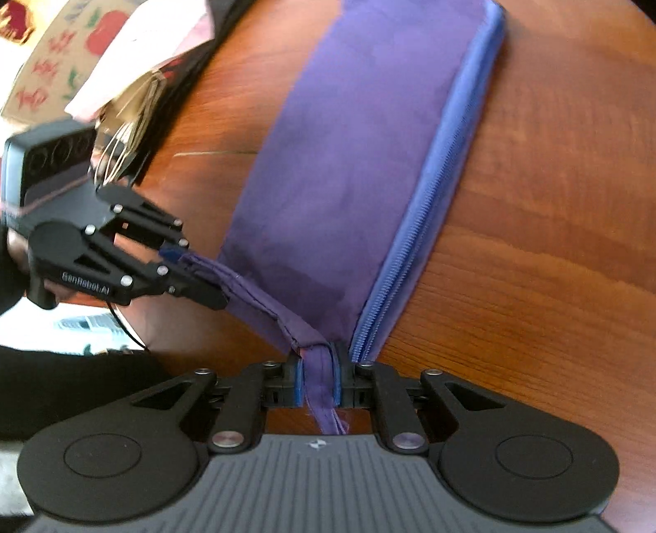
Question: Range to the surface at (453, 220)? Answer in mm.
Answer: approx. 142 mm

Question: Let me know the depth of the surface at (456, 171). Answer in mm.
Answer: approx. 143 mm

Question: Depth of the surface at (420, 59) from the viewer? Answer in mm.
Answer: approx. 158 mm

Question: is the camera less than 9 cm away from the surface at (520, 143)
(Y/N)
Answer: N

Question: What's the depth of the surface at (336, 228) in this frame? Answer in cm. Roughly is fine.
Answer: approx. 18 cm

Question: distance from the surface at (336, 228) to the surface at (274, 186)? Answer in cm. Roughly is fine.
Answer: approx. 6 cm

